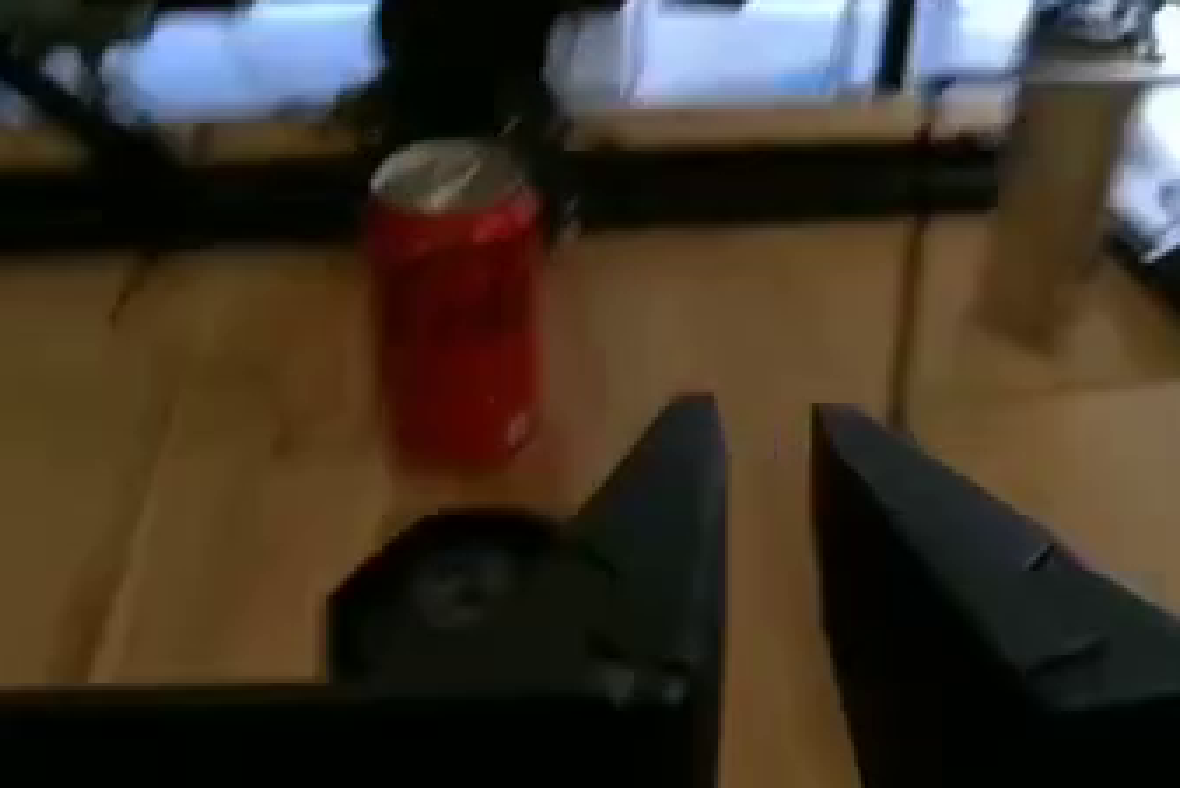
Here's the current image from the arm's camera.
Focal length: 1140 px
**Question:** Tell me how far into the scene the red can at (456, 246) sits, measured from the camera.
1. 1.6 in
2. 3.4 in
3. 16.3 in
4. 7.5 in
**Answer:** 3

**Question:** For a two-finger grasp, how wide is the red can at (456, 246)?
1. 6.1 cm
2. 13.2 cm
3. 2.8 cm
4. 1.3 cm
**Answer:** 1

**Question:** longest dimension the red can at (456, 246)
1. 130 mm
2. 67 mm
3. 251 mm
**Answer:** 1

